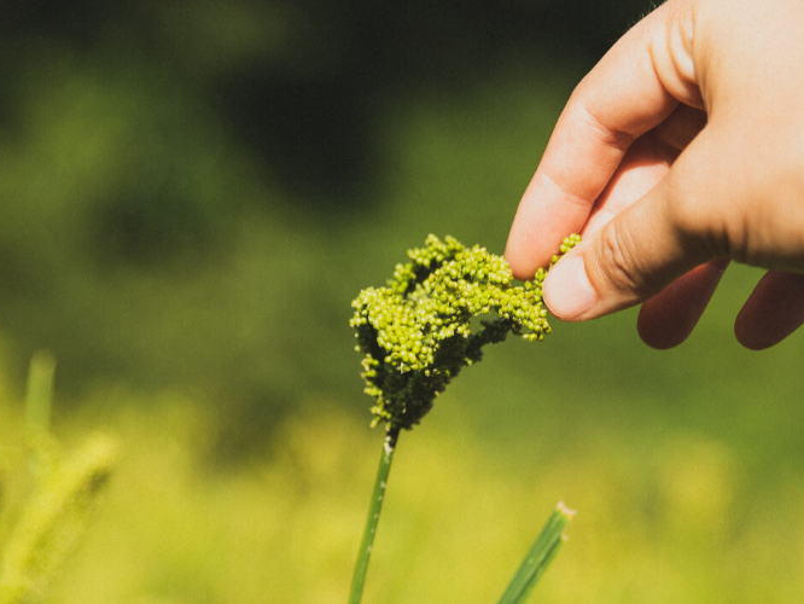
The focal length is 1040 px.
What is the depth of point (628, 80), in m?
0.415
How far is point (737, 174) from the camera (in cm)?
32.7
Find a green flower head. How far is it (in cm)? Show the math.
Location: (441, 321)
Edge pixels: (363, 388), (574, 234)
Size in the image = √((574 - 363)² + (388 - 234)²) = 261 px
True size ≈ 7.7 cm
Depth = focal length × true size / size in the image = 1040 × 7.7 / 261 = 30.7 cm
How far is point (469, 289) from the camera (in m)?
0.308
